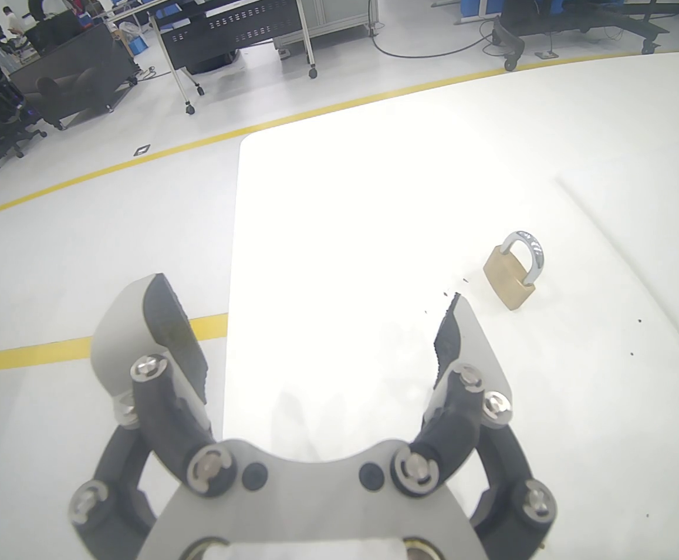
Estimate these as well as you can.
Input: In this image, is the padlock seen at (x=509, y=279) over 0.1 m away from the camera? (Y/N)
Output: Y
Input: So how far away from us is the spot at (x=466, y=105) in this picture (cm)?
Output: 40.4 cm
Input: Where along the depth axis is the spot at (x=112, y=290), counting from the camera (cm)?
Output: 121.0 cm
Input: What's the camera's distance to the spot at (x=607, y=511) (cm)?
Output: 16.1 cm
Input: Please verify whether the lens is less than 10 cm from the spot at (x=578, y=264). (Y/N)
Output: N
